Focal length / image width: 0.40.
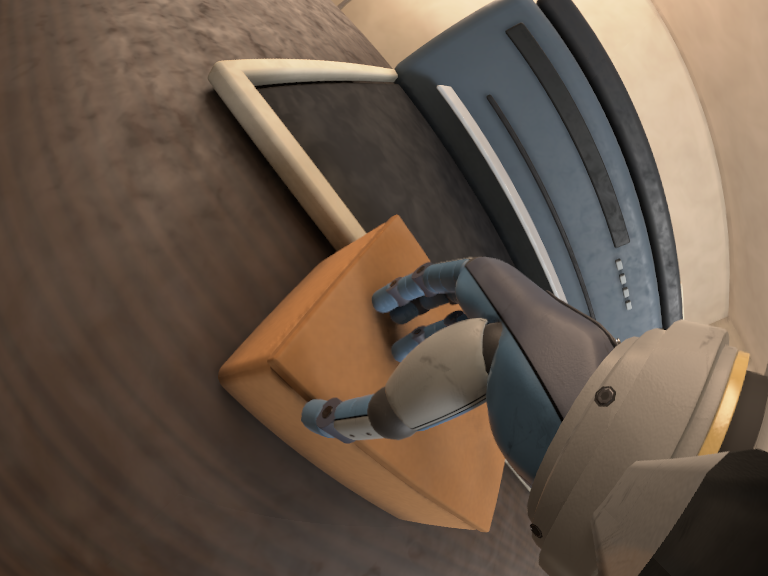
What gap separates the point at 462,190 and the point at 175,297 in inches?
24.78

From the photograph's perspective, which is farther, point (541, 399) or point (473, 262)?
point (473, 262)

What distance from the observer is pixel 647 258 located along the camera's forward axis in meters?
0.610

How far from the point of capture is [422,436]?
174 millimetres

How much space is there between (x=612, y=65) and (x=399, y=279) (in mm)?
767

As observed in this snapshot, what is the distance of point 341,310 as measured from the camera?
0.526ft

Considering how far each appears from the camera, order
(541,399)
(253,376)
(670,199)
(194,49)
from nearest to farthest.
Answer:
(541,399) < (253,376) < (194,49) < (670,199)

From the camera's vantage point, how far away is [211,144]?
23.5cm

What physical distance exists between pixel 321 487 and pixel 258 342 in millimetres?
142

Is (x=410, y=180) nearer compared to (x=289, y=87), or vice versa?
(x=289, y=87)

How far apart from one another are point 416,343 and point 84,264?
225 mm

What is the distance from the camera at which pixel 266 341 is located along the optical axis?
15.7cm

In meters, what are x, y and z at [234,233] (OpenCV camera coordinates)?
(-0.126, -0.046, 0.233)

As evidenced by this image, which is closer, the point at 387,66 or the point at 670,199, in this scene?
the point at 387,66

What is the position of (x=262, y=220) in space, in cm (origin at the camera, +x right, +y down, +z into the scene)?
(-11.1, -6.2, 25.9)

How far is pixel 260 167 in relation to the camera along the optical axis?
274 millimetres

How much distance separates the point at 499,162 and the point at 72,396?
744mm

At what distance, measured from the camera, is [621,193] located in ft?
1.831

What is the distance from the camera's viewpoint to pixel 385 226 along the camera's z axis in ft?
0.726

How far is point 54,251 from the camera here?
0.113 meters

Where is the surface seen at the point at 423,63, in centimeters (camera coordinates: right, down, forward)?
(9.3, -52.6, 57.3)

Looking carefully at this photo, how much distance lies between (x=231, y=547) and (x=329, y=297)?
0.193 m

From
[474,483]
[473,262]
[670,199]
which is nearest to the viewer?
[473,262]
